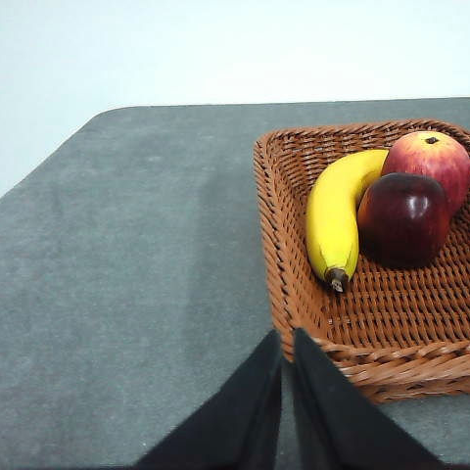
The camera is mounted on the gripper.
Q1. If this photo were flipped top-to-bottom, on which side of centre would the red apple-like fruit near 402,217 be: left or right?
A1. Right.

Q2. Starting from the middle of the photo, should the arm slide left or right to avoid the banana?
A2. Left.

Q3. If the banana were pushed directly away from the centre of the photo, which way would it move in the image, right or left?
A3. Right.

